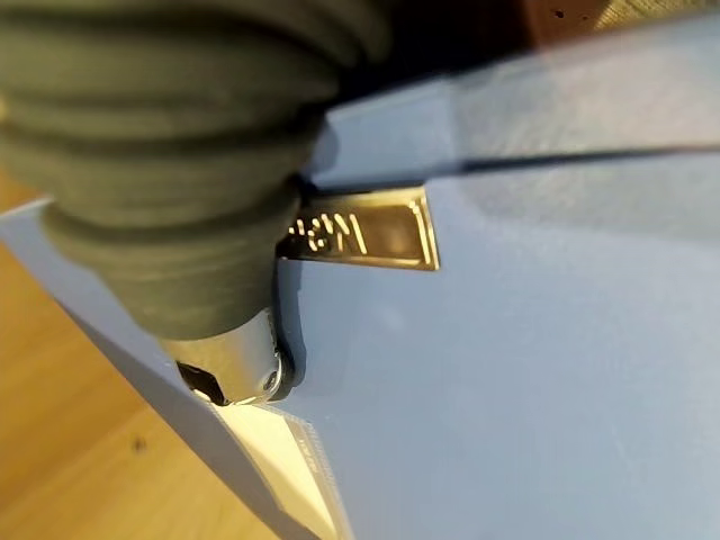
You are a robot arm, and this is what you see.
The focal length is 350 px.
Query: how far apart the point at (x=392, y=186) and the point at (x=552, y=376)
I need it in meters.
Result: 0.043 metres.
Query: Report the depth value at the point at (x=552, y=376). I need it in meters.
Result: 0.062 metres.
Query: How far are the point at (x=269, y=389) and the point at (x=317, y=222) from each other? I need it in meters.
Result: 0.052 metres.
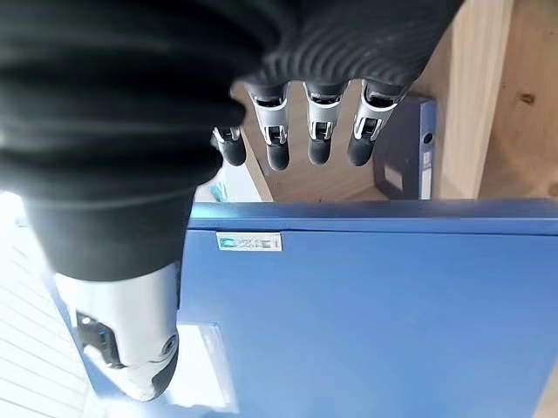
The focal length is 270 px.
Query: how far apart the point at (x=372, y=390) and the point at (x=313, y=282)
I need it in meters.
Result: 0.091 metres.
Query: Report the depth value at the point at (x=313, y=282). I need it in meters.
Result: 0.144 metres.
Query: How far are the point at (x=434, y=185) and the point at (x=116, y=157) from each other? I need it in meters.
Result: 0.748 metres.
